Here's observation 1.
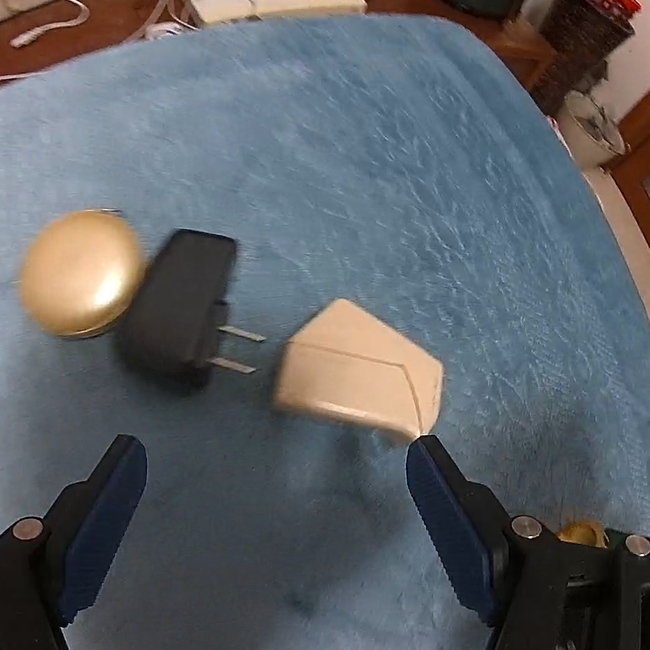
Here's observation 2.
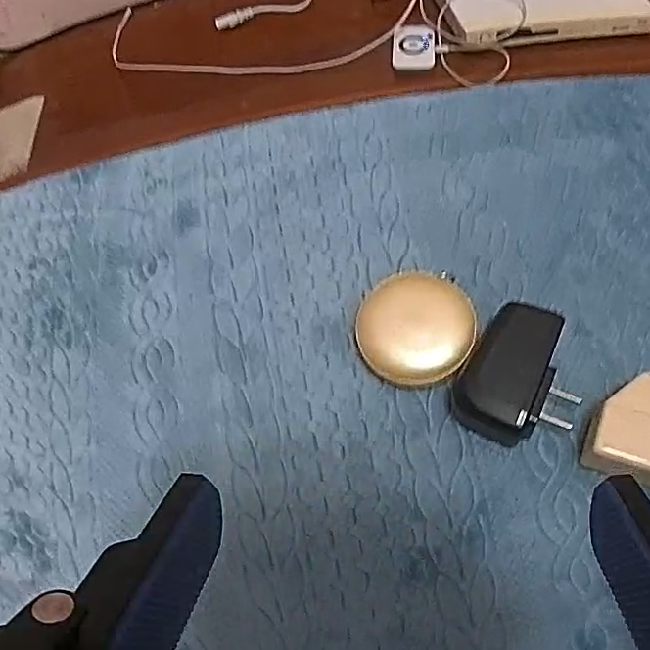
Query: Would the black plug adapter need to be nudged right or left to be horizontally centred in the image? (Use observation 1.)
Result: right
